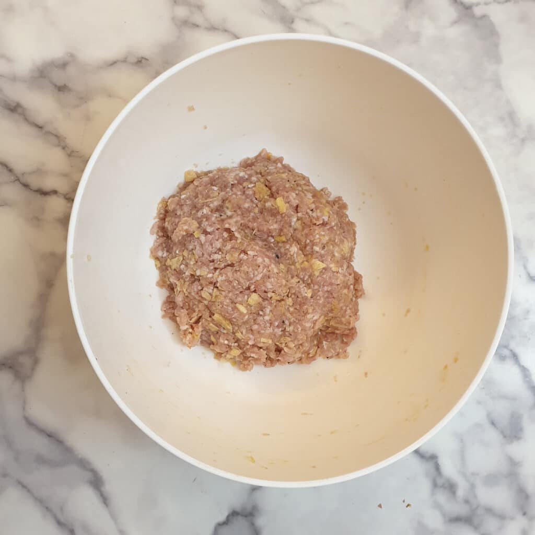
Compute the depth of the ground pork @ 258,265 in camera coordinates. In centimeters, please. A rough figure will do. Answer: roughly 44 cm
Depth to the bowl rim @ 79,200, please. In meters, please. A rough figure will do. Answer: roughly 0.39 m
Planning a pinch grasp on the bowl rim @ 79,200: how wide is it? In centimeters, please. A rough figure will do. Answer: roughly 24 cm
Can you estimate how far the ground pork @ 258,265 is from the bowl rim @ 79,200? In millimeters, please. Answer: roughly 110 mm
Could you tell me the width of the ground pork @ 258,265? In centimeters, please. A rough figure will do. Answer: roughly 12 cm
